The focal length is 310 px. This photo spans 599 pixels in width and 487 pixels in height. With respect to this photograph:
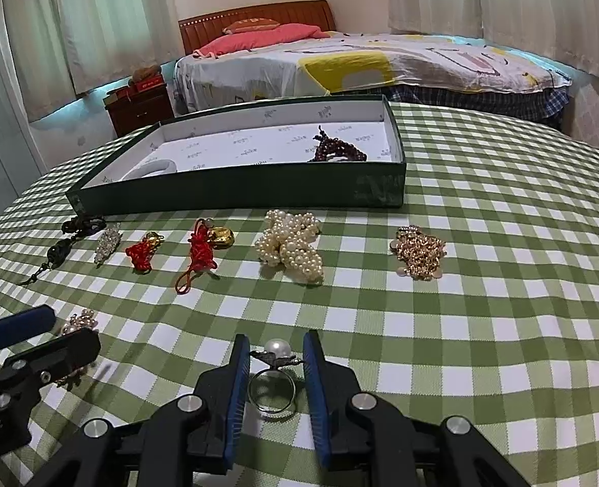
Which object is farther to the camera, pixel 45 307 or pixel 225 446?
pixel 45 307

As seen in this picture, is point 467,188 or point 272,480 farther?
point 467,188

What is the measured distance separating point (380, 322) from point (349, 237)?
0.069 metres

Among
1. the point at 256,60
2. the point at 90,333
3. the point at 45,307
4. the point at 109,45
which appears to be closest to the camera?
the point at 90,333

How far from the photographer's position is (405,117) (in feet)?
1.248

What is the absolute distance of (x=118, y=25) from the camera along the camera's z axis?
1.638 meters

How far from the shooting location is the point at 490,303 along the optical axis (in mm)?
141

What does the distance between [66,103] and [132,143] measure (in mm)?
2228

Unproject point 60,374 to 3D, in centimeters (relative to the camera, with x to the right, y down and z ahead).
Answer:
(-10.4, 5.6, 9.8)

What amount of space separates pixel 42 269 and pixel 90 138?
2.509 m

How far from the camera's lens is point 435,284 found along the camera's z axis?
15.7 cm

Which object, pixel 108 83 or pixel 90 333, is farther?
pixel 108 83

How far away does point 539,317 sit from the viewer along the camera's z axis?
0.416ft

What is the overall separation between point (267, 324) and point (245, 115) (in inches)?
13.02

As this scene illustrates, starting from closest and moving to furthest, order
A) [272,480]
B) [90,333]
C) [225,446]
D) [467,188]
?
[225,446]
[272,480]
[90,333]
[467,188]

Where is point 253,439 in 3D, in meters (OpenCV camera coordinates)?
(-0.017, 0.076, 0.104)

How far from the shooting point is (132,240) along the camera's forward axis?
0.753ft

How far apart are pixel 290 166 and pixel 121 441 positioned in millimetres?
185

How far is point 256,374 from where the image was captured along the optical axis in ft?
0.419

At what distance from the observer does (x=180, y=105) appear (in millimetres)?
2219

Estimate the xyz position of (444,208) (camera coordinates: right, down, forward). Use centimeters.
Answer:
(10.6, -2.7, 21.0)

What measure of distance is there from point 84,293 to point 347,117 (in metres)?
0.346

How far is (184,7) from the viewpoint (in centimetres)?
185.1
